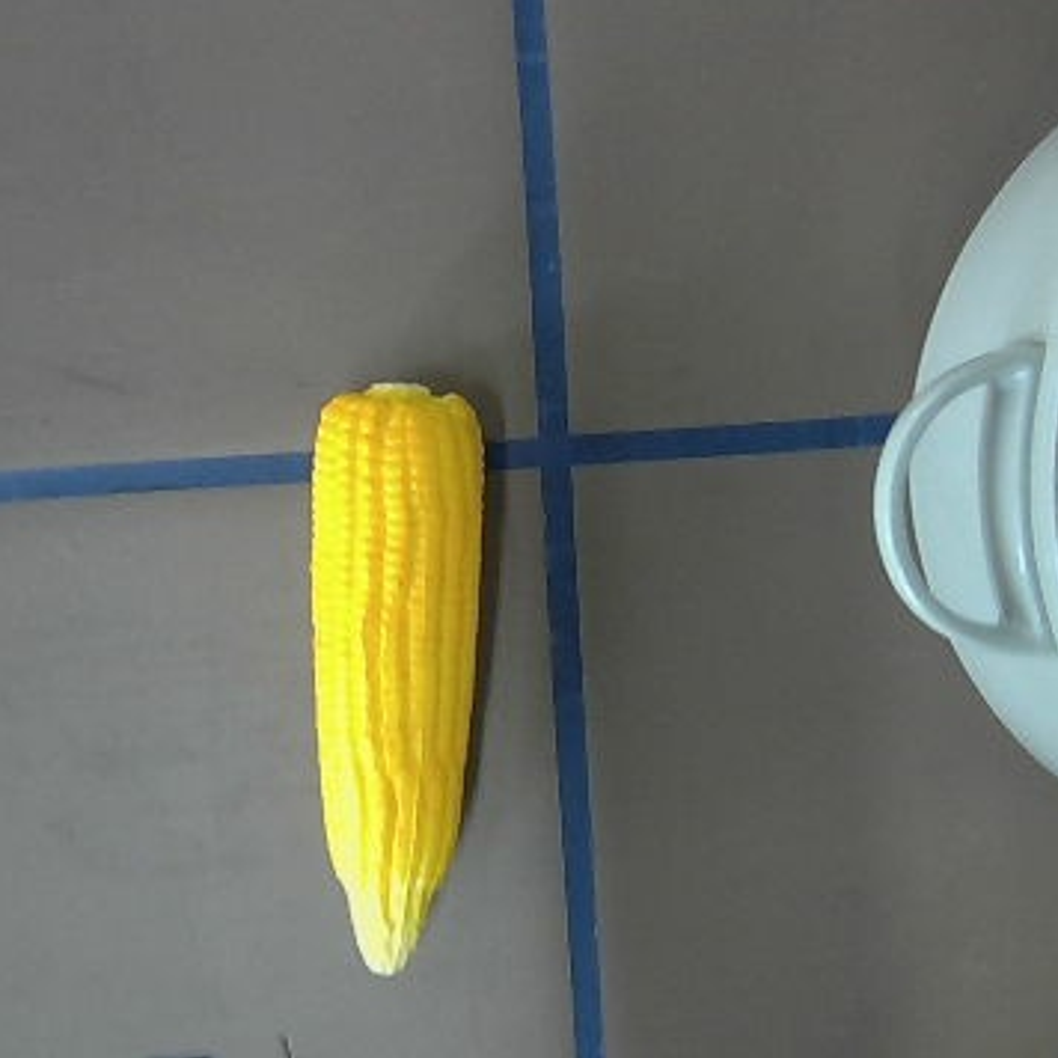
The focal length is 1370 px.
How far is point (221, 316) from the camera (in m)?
0.434
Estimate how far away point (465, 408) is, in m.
0.411
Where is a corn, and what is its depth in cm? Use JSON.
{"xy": [402, 450], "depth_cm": 39.3}
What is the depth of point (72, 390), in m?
0.437
